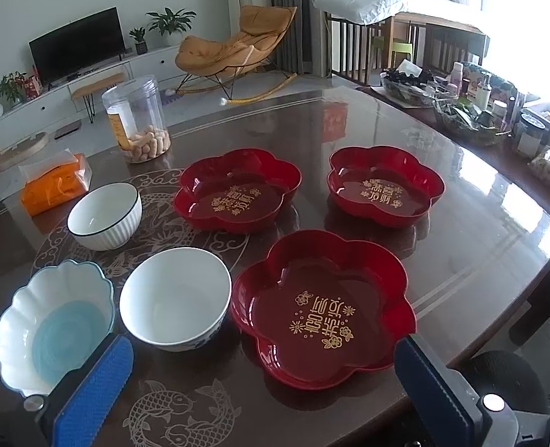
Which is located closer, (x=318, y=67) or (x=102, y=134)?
(x=102, y=134)

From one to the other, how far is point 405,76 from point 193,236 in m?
0.878

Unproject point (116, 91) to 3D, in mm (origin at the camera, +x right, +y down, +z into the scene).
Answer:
(-304, -265, 510)

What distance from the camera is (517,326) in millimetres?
703

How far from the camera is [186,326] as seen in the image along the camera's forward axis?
28.7 centimetres

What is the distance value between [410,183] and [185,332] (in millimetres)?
393

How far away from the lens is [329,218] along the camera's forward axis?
1.391 feet

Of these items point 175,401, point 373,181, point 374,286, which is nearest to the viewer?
point 175,401

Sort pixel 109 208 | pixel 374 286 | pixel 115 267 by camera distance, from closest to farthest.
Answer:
1. pixel 374 286
2. pixel 115 267
3. pixel 109 208

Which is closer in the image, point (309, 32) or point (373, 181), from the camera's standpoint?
point (373, 181)

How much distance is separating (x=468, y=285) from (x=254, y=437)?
300 millimetres

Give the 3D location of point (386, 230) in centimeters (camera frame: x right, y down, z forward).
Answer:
(15.0, 0.8, 40.1)

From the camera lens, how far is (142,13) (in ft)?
7.114

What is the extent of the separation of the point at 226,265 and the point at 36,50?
302.7 centimetres

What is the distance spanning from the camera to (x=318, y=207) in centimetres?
44.1

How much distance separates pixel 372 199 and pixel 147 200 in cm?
35.5

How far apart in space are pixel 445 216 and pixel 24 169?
750 millimetres

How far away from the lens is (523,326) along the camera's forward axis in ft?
2.213

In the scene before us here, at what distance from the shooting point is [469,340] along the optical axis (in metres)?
0.273

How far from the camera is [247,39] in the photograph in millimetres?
2070

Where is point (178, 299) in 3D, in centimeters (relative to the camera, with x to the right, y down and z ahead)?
(-10.1, 7.9, 30.7)

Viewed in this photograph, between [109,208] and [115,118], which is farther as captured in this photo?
[115,118]

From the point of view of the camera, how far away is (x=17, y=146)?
6.761ft
